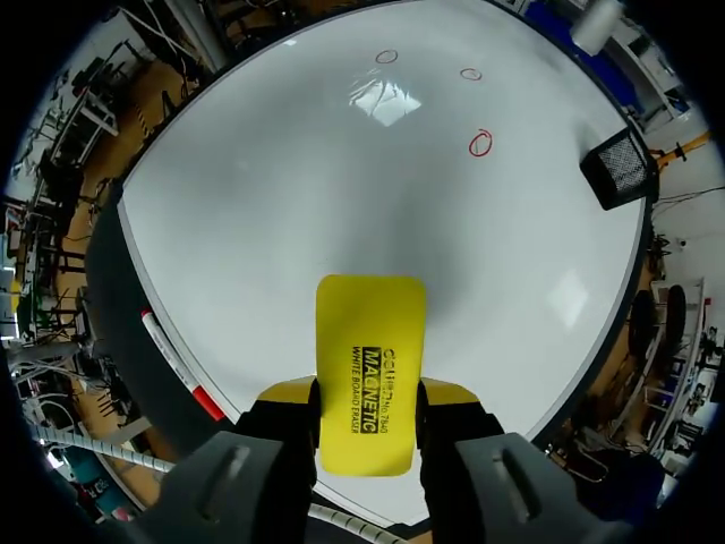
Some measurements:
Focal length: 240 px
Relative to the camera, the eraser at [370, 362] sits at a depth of 3.6 inches.
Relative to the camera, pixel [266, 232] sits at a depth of 7.1 inches.
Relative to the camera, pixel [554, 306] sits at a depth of 7.0 inches.
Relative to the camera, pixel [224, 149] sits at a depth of 7.2 inches.
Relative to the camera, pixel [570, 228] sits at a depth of 7.2 inches.
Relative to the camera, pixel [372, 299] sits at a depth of 3.8 inches.
